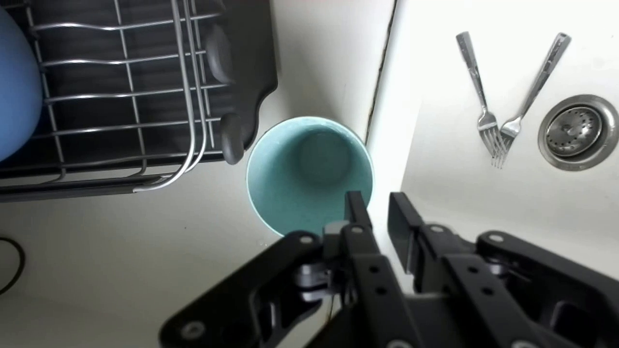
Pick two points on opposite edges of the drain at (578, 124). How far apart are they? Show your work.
Actual size ≈ 11.1 cm
Edges: (578, 95), (578, 169)
Size in the image = 169 - 95 = 74 px
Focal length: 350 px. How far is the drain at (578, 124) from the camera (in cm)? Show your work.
Depth = focal length · actual size / size in the image = 350 · 11.1 / 74 = 52.5 cm
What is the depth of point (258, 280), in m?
0.100
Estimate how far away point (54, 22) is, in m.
0.333
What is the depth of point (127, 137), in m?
0.354
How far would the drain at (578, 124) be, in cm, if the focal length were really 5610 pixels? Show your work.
Depth = focal length · actual size / size in the image = 5610 · 11.1 / 74 = 841.5 cm
